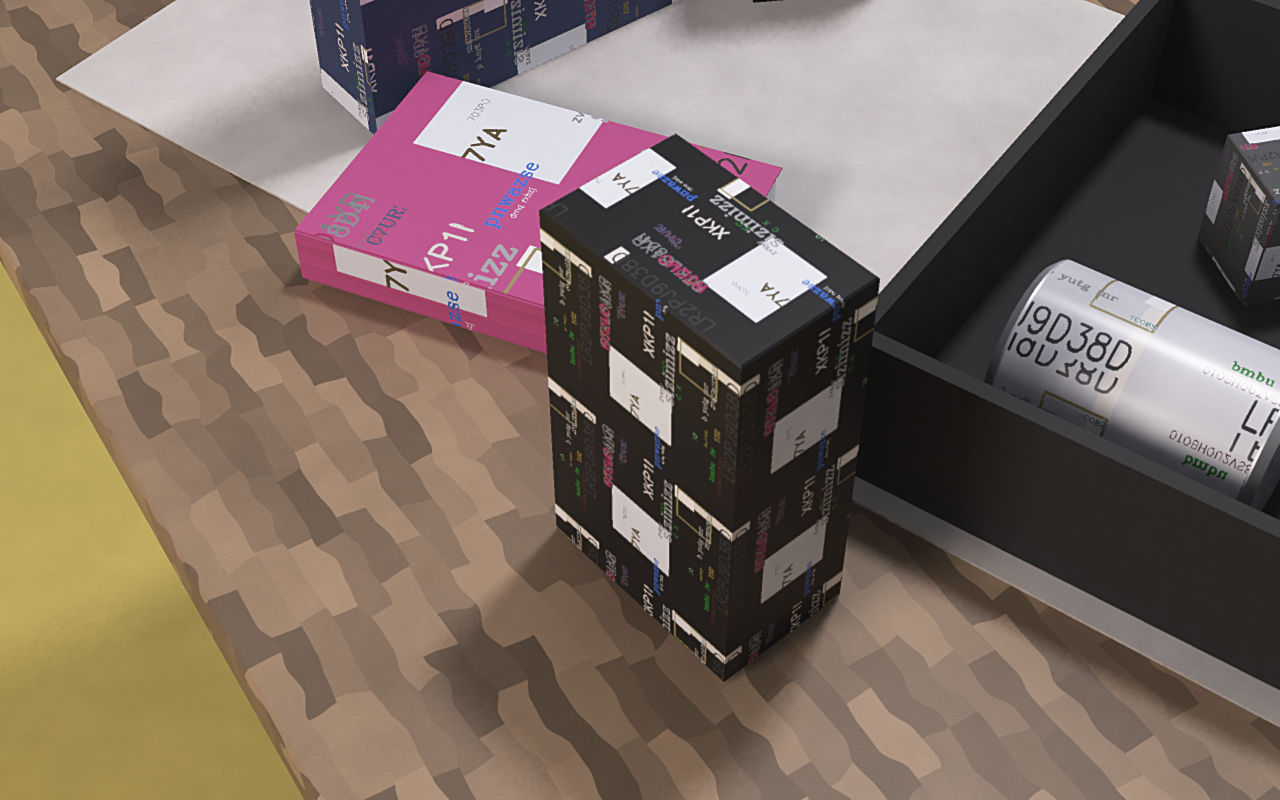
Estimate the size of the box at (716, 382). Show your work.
Physical span ~ 19.2 cm
Endpoints: (704, 154), (732, 675)
Span in the image = sqrt((732 - 704)**2 + (675 - 154)**2) = 522 px
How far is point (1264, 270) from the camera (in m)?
0.794
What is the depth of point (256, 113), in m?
0.907
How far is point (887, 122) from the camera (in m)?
0.902
